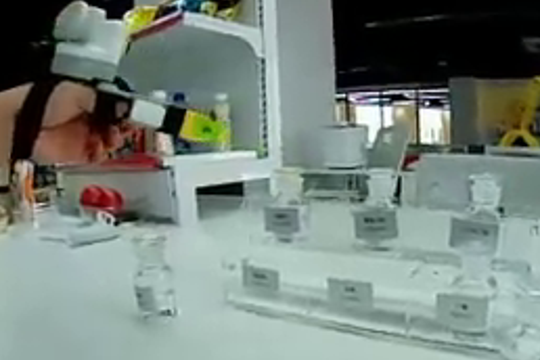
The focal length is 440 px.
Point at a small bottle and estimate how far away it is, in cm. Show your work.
Location: (155, 294)
Edges: (147, 233), (157, 314)
Size in pixels = √((157 - 147)² + (314 - 233)²) = 82 px
Physical size ≈ 9.0 cm
Depth = focal length × physical size / size in pixels = 440 × 9.0 / 82 = 48.3 cm
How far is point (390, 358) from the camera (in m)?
0.369
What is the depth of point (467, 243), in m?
0.397
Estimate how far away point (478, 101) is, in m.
5.159
